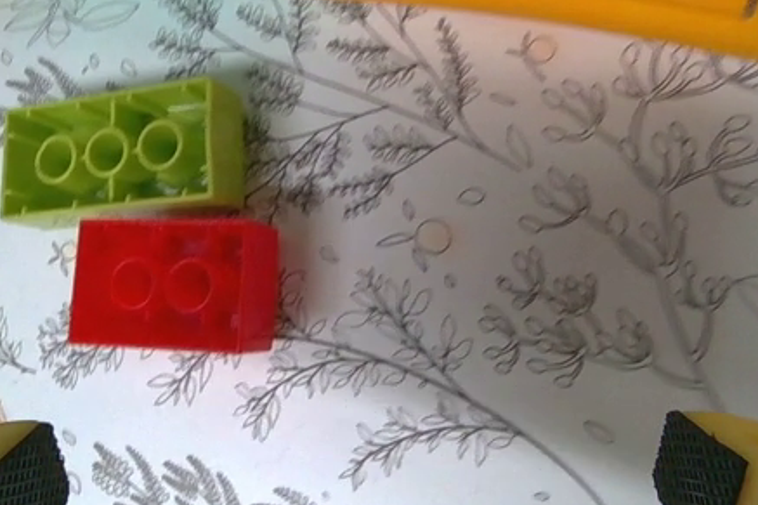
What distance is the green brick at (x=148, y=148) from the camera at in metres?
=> The depth is 0.176 m.
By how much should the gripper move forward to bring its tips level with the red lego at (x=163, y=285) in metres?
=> Roughly 0.072 m ahead of the tips.
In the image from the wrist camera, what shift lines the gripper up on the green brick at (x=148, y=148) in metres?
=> Translate 0.053 m left and 0.007 m up.
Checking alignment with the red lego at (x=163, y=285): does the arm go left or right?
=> Left, that's it.
